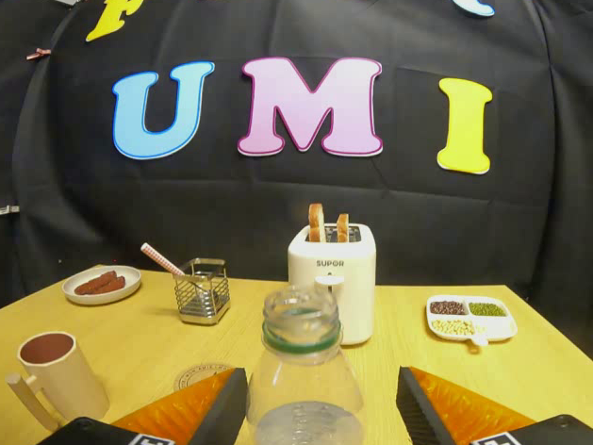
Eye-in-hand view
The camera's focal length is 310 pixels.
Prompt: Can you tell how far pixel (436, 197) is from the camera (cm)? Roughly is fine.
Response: 69 centimetres

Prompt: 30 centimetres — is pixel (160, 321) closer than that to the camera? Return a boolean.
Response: false

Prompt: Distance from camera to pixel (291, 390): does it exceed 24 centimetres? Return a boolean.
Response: false

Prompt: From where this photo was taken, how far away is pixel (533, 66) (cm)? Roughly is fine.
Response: 63 centimetres

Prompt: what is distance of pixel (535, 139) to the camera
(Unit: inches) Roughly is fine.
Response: 26 inches

